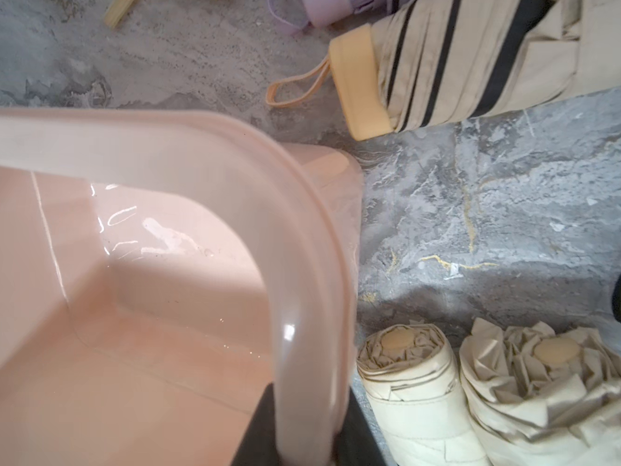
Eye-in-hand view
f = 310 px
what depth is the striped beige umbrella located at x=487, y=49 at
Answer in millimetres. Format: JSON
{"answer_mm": 131}

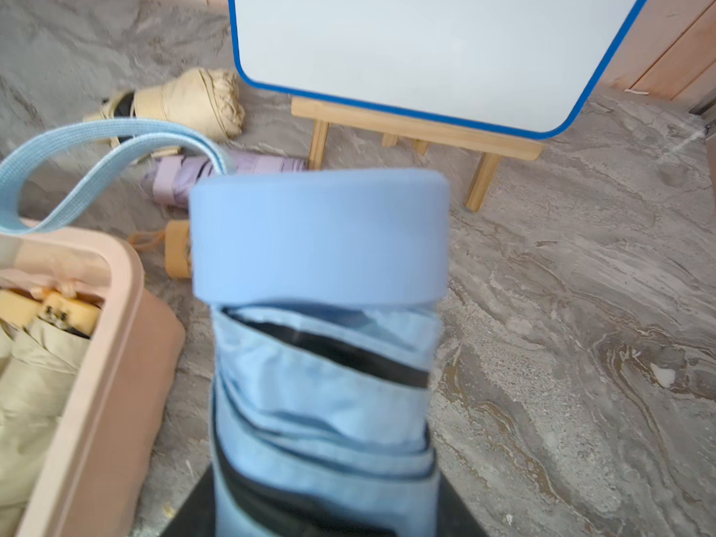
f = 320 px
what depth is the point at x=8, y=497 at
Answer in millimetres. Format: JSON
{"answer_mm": 201}

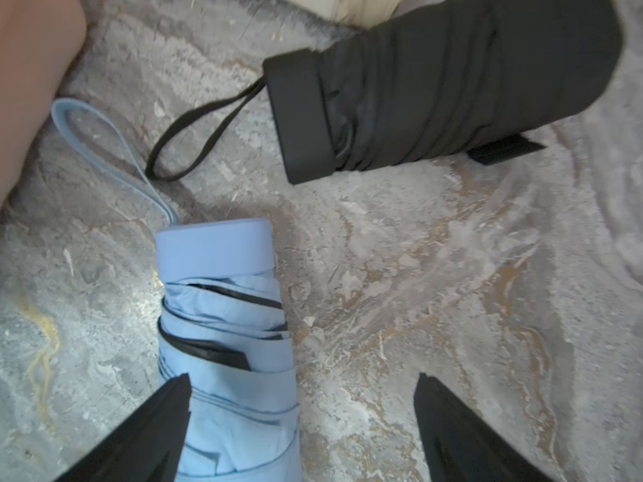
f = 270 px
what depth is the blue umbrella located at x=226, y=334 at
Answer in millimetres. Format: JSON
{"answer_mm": 112}

